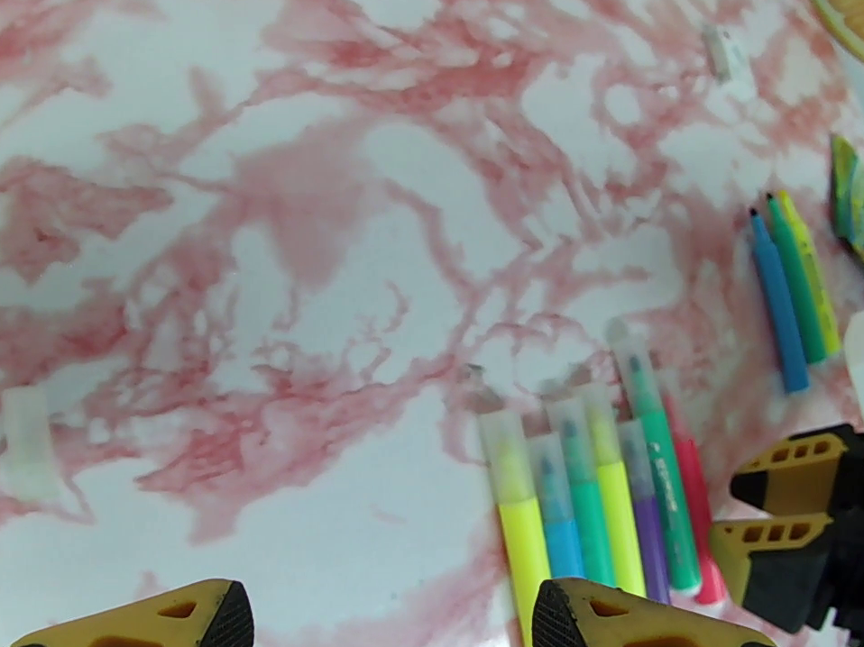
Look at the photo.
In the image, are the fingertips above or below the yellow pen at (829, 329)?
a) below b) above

a) below

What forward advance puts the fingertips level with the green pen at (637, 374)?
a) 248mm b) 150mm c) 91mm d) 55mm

b) 150mm

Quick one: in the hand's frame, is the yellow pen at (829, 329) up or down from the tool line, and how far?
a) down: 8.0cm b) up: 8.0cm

a) down: 8.0cm

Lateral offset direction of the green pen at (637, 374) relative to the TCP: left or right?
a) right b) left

a) right

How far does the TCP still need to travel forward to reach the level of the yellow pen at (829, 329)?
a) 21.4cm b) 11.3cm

a) 21.4cm

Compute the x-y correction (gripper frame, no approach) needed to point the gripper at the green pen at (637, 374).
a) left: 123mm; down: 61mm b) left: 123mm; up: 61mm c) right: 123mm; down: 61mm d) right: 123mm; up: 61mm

c) right: 123mm; down: 61mm

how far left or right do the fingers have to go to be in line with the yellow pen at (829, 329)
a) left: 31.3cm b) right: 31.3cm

b) right: 31.3cm

